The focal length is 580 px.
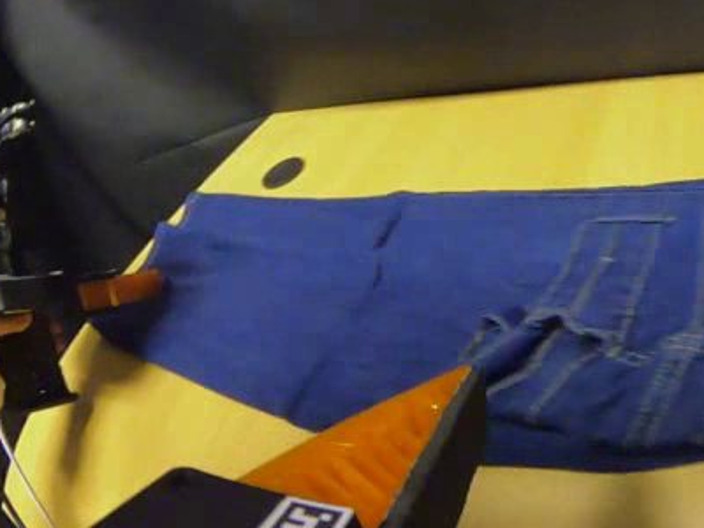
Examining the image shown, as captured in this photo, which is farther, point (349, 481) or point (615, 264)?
point (615, 264)

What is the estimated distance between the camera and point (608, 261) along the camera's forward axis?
33.3 centimetres

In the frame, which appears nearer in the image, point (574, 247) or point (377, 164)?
point (574, 247)

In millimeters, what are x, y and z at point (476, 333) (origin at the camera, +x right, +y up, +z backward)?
(73, -48, -342)

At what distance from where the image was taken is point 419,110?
60.1 cm

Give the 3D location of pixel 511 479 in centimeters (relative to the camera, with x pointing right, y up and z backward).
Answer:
(6.6, -12.6, -26.4)

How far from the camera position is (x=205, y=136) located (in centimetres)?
79.8

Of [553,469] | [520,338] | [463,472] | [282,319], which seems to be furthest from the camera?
[282,319]

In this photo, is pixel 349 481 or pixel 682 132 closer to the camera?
pixel 349 481

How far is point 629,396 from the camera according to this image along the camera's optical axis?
0.249 m

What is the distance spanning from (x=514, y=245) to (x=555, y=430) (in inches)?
6.51

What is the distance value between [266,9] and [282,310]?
370 mm

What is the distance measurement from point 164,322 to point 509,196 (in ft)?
1.114

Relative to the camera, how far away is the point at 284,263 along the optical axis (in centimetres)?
48.8

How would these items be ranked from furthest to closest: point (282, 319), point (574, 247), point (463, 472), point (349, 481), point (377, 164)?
point (377, 164), point (282, 319), point (574, 247), point (463, 472), point (349, 481)

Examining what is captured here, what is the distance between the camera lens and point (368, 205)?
496 mm

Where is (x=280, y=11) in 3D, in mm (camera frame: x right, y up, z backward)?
(-101, 294, -569)

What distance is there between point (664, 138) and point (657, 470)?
312mm

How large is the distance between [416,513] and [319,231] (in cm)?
40.4

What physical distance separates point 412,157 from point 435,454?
1.470 ft

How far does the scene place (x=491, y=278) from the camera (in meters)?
0.370

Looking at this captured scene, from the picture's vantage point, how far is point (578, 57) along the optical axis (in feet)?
1.500

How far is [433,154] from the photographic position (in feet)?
1.714
